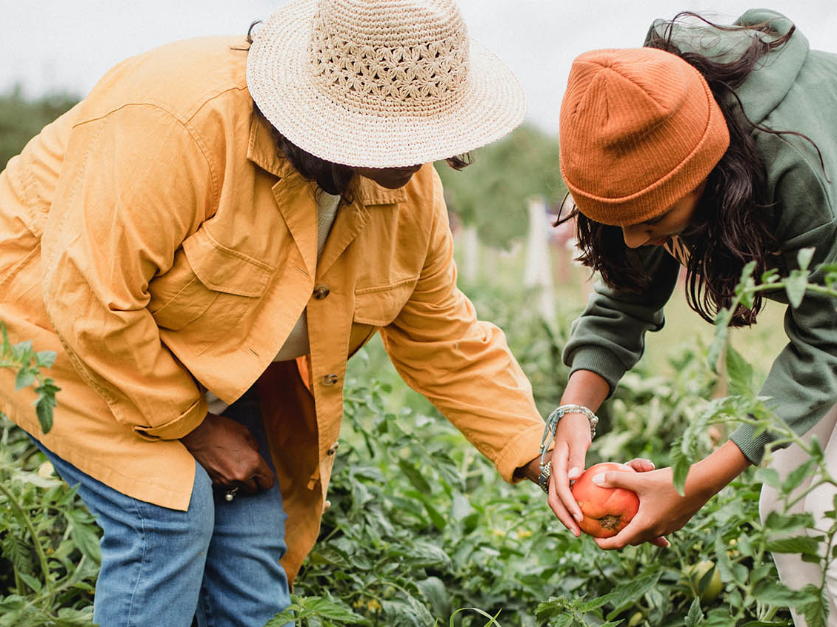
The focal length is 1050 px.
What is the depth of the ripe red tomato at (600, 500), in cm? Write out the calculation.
Edges: (605, 462), (605, 538)
Real size ≈ 14.3 cm
Size in pixels = 538 - 462 = 76 px
Depth = focal length * real size / size in pixels = 1050 * 14.3 / 76 = 197.6 cm
